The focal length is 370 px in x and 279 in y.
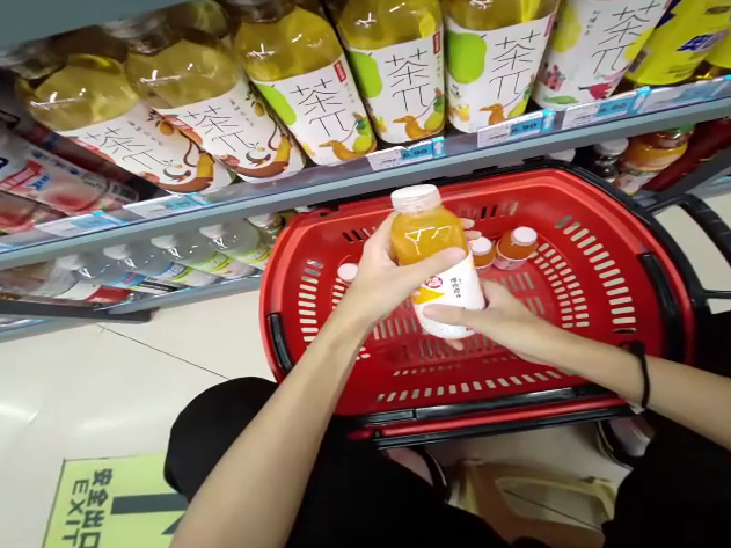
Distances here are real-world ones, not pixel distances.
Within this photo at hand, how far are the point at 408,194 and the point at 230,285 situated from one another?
1.974 ft

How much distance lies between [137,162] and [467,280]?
1.022 ft

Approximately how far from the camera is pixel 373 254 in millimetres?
322

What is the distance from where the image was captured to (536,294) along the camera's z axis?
0.742m

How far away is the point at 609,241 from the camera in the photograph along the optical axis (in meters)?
0.468

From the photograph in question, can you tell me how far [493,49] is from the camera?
0.717 ft

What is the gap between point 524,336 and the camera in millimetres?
316

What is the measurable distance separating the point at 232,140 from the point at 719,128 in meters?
0.630

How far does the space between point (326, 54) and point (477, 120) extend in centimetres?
16.1

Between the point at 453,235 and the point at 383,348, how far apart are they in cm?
52.0

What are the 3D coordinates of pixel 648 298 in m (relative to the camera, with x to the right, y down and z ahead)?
(0.331, 0.036, 0.431)

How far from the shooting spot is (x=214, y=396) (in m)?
0.424

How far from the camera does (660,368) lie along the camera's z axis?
0.295 m

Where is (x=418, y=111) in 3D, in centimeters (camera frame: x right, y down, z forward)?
(4.8, -19.2, 29.5)

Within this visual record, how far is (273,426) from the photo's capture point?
0.315 m

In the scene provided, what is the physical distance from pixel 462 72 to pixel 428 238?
0.180m

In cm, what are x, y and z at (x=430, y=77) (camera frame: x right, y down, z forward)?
(5.2, -20.8, 25.7)

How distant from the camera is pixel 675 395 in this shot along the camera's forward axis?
11.26 inches
